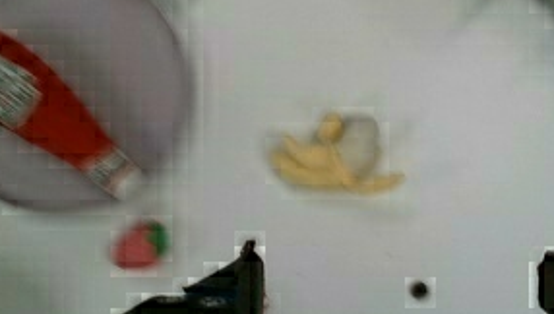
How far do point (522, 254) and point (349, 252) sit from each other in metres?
0.168

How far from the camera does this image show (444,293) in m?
0.583

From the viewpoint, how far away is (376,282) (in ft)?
1.915

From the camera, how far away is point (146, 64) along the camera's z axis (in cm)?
56.7

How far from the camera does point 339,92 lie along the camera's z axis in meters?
0.594

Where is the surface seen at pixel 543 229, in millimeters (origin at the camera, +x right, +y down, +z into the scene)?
(262, 72, 587)

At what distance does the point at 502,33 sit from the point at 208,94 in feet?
0.981

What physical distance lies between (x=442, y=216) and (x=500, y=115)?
0.117 m

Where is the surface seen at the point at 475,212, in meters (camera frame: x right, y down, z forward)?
(0.196, 0.055, 0.590)

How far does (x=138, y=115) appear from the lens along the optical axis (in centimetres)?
56.6

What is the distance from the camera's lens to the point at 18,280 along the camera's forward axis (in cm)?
57.9

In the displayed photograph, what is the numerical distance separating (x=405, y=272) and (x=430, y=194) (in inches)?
3.16

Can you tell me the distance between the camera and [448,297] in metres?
0.583

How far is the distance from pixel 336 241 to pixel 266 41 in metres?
0.209

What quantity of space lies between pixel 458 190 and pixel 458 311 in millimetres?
117

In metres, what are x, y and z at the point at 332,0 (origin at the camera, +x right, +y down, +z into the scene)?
(0.055, -0.155, 0.594)

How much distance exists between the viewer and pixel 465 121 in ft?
1.952

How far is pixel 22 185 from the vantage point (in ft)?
1.886
